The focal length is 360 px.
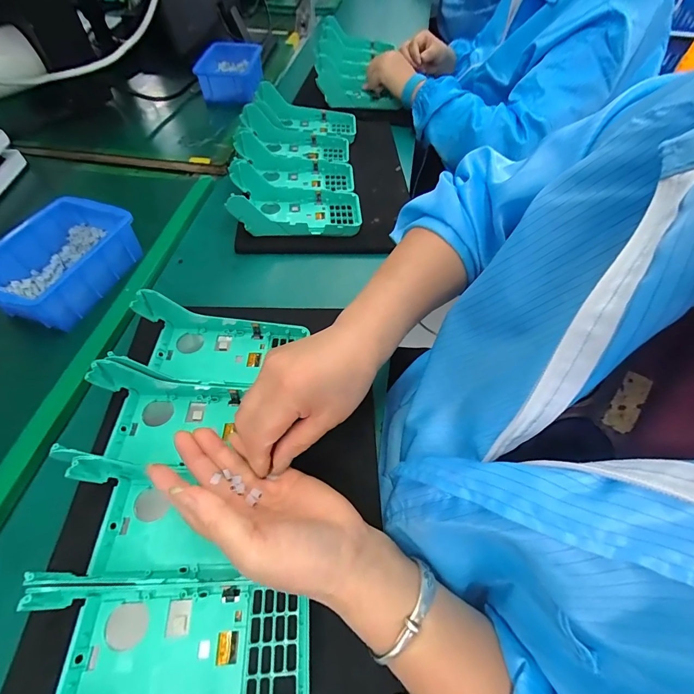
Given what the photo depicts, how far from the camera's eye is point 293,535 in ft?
0.69

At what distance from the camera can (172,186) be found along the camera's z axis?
0.52 meters

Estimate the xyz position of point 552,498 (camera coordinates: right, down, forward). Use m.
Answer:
(0.085, 0.063, 0.149)

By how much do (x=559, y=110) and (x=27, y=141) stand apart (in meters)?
0.83

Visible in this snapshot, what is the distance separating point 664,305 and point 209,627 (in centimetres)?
32.2

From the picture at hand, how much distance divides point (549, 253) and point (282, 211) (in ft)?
1.25

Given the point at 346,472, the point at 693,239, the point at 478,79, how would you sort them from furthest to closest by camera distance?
the point at 478,79 > the point at 346,472 > the point at 693,239

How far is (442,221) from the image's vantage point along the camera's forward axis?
31.8 centimetres

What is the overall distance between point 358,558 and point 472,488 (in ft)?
0.30

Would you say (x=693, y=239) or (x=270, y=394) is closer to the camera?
(x=693, y=239)

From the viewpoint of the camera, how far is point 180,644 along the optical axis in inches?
9.53

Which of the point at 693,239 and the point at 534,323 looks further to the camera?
the point at 534,323

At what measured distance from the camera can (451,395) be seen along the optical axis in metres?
0.28

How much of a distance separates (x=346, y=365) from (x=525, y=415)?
4.85 inches

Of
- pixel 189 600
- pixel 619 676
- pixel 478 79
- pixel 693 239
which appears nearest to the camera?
pixel 693 239

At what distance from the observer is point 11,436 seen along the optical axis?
0.31 meters

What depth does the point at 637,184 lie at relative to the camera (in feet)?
0.65

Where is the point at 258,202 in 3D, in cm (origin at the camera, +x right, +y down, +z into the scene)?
(-12.5, -20.4, 50.8)

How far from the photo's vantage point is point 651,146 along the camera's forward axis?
189 millimetres

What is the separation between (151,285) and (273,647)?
36.8 cm

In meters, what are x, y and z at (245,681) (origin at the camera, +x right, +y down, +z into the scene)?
(-0.066, 0.217, 0.233)

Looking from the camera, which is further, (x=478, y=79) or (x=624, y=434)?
(x=478, y=79)

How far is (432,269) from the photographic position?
30.3 centimetres
